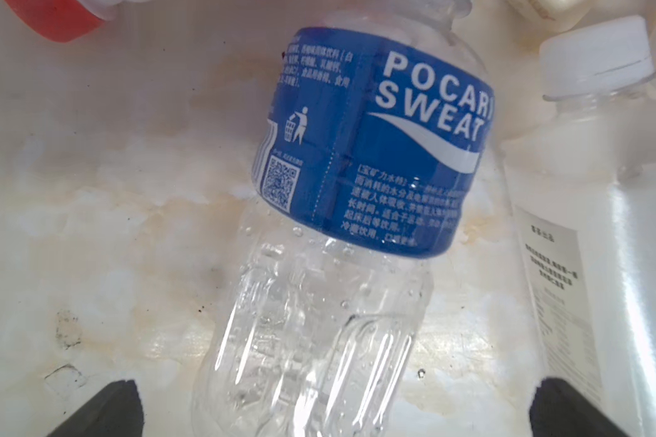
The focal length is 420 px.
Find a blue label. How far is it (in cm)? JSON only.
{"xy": [378, 119], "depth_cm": 9.9}
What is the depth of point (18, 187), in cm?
15.0
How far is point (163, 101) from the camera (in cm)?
15.2
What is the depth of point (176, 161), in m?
0.155
